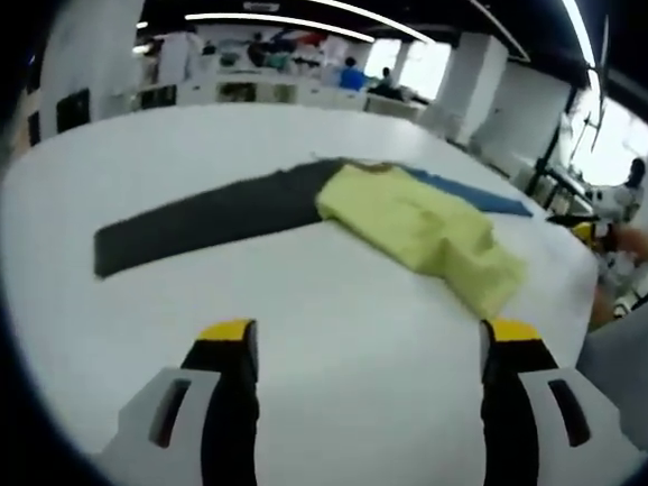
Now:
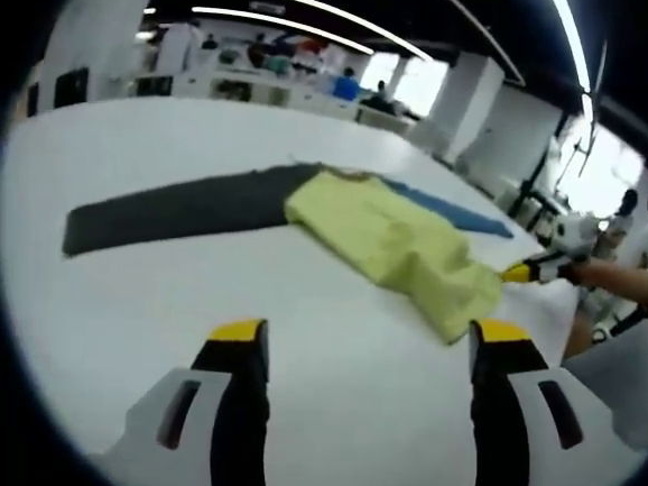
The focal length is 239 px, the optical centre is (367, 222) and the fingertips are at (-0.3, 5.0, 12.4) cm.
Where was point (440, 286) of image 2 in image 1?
[472, 269]
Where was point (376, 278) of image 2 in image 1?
[413, 266]
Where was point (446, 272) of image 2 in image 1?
[476, 254]
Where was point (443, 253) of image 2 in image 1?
[471, 236]
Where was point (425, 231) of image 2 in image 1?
[452, 217]
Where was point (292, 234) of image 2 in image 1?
[326, 230]
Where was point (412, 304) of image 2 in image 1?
[448, 288]
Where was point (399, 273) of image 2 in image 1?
[434, 259]
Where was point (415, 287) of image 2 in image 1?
[449, 272]
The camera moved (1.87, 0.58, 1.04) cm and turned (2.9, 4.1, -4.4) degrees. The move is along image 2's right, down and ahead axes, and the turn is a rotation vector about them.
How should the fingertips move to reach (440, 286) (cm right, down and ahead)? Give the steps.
In image 1: (472, 269)
Lens distortion: small
Without the rotation = (472, 269) rotated by (-2.9, -4.1, 4.4) degrees = (449, 287)
Parallax in x = 449 - 440 = 9 px, too small to triangulate
Estimated depth ≈ 24.2 cm
Right of the camera ≈ 7.9 cm
Down from the camera ≈ 6.9 cm
Offset = (right, down, depth) - fingertips = (7.9, 6.9, 24.2) - (-0.3, 5.0, 12.4) = (8.2, 1.9, 11.8) cm
Between the fingers? no
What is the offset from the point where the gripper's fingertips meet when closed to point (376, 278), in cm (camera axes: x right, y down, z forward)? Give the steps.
In image 1: (413, 266)
Lens distortion: small
Without the rotation = (413, 266) rotated by (-2.9, -4.1, 4.4) degrees = (392, 281)
Parallax in x = 392 - 376 = 16 px
Pixels from centre = 392 - 367 = 25 px
Depth = (focal length · move right - pixels from centre · move ahead) / parallax = (239 · 1.87 - 25 · 1.04) / 16 = (446.93 - 26) / 16 = 420.93 / 16 = 26.3 cm
Right of the camera = (x - centre x) · depth / focal length = (376 - 367) · 26.3 / 239 = 1.0 cm
Down from the camera = (y - centre y) · depth / focal length = (278 - 222) · 26.3 / 239 = 6.2 cm
Offset = (right, down, depth) - fingertips = (1.0, 6.2, 26.3) - (-0.3, 5.0, 12.4) = (1.3, 1.2, 13.9) cm
Between the fingers? no
